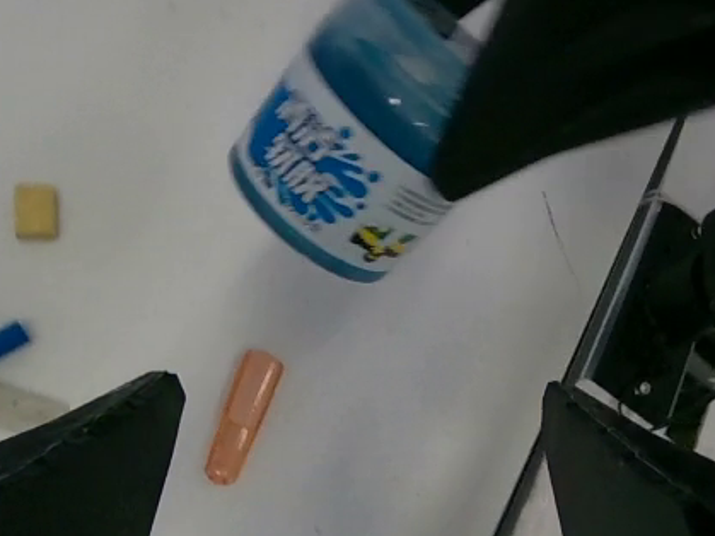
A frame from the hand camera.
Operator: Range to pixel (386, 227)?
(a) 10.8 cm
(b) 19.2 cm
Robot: (b) 19.2 cm
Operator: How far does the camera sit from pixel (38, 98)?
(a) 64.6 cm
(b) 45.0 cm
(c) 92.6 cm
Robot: (b) 45.0 cm
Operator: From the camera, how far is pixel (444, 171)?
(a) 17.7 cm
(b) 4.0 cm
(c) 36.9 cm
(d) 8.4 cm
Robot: (a) 17.7 cm
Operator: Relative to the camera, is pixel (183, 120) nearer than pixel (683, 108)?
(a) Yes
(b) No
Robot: (b) No
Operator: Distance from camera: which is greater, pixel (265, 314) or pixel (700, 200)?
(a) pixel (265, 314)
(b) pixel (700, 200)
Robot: (b) pixel (700, 200)
